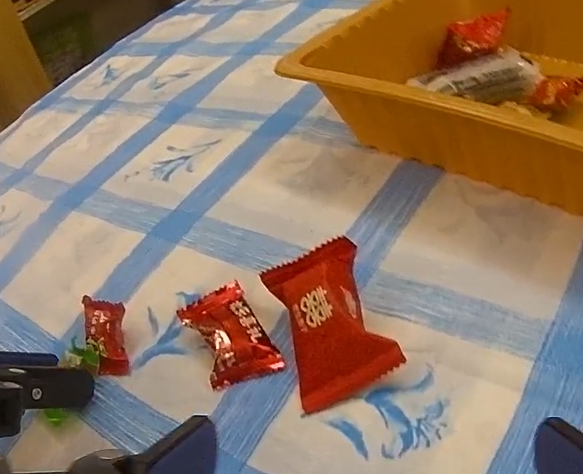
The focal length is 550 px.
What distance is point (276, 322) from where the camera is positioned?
0.868ft

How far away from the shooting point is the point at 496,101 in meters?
0.344

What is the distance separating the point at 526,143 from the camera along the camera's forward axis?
0.242 meters

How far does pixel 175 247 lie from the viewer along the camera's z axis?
12.89 inches

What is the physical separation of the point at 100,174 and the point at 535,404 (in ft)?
1.160

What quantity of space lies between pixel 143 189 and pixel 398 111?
0.626 feet

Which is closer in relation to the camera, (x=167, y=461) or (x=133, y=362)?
(x=167, y=461)

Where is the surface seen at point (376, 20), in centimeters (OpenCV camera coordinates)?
(5.3, -14.6, 35.6)

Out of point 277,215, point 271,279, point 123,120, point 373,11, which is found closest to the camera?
point 271,279

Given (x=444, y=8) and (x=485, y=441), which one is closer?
(x=485, y=441)

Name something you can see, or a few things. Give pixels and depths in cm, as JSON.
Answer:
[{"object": "shiny crumpled dark red candy", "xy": [230, 334], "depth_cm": 25.0}]

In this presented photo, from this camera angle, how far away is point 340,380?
0.222 metres

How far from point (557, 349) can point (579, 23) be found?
0.265 metres

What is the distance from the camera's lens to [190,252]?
32.1 cm

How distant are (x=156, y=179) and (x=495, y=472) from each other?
299mm

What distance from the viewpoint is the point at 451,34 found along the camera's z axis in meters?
0.356

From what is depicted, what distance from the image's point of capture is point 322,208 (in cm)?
31.7

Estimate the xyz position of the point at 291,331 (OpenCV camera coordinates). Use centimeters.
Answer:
(0.0, 4.0, 23.9)
